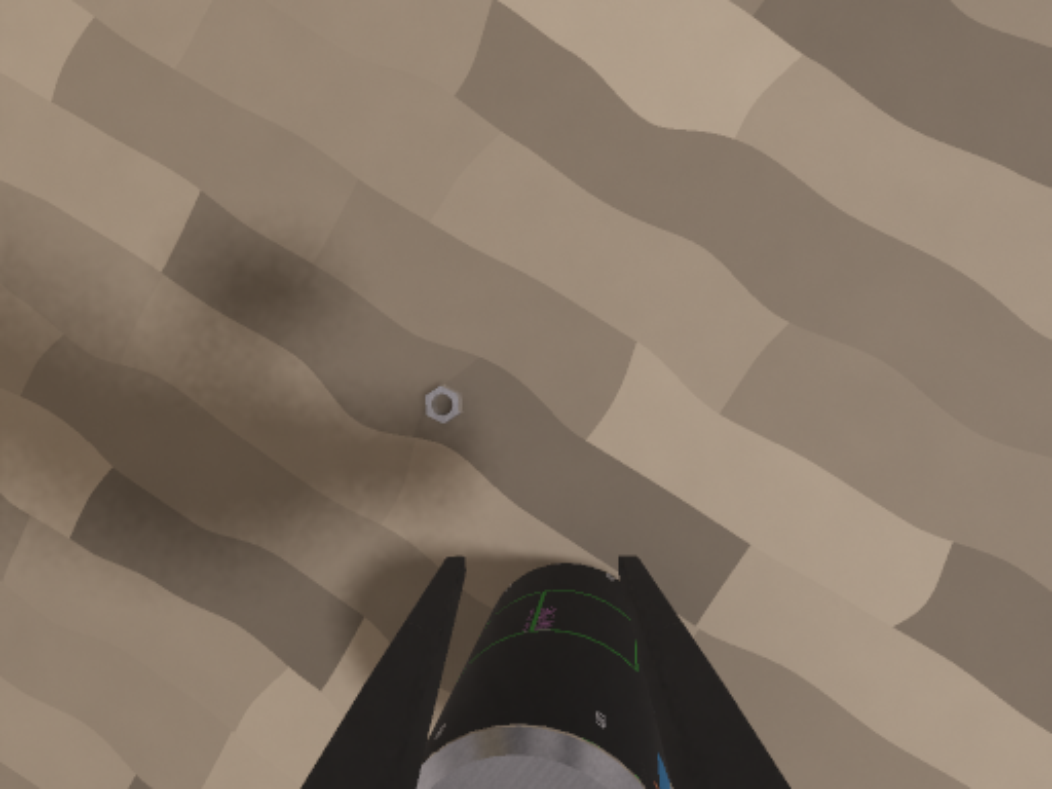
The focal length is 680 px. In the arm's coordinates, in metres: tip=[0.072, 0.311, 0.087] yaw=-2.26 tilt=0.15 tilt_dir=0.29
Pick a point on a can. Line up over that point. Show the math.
Can: pixel (551, 695)
Where the gripper would land: (580, 463)
Gap right in the picture: about 0.000 m
Gap up in the picture: about -0.038 m
Picture right, in the arm's axes = (cos(yaw), sin(yaw)) = (cos(-2.26), sin(-2.26)) = (-0.636, -0.772)
Picture up, in the arm's axes = (-sin(yaw), cos(yaw)) = (0.772, -0.636)
Move = gap right * picture right + gap up * picture up = 0.000 * (-0.636, -0.772) + (-0.038) * (0.772, -0.636) = (-0.029, 0.024) m
Target = tip + move = (0.072, 0.311) + (-0.029, 0.024) = (0.043, 0.335) m
Distance to move = sqrt((-0.029)^2 + 0.024^2) = 0.038 m
Lined up already (within 0.02 m)? 0.038 >= 0.02, so no
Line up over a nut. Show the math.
Nut: pixel (436, 411)
Where the gripper would land: (580, 463)
Gap right in the picture: about -0.056 m
Gap up in the picture: about 0.020 m
Picture right, in the arm's axes = (cos(yaw), sin(yaw)) = (cos(-2.26), sin(-2.26)) = (-0.636, -0.772)
Picture up, in the arm's axes = (-sin(yaw), cos(yaw)) = (0.772, -0.636)
Move = gap right * picture right + gap up * picture up = -0.056 * (-0.636, -0.772) + 0.020 * (0.772, -0.636) = (0.051, 0.031) m
Target = tip + move = (0.072, 0.311) + (0.051, 0.031) = (0.123, 0.342) m
Distance to move = sqrt(0.051^2 + 0.031^2) = 0.060 m
Lined up already (within 0.02 m)? 0.060 >= 0.02, so no
